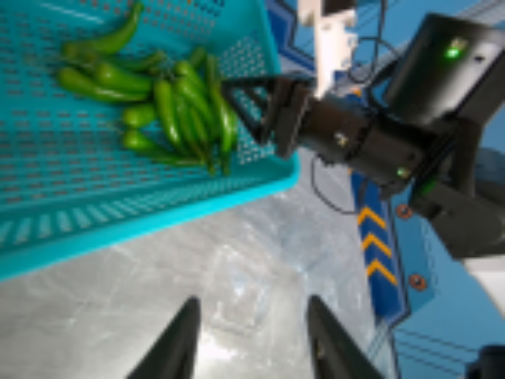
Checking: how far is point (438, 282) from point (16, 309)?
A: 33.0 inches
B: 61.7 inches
A
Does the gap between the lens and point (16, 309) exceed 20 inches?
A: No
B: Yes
A
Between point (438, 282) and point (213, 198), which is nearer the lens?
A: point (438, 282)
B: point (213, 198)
B
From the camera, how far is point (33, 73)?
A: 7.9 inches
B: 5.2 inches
A
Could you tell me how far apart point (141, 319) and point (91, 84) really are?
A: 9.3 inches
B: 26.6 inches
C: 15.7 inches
A
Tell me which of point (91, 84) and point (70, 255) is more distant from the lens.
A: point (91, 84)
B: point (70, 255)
A
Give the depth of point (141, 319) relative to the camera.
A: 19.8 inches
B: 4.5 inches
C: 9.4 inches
C
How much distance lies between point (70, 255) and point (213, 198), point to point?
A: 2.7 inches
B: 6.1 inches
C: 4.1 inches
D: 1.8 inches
C
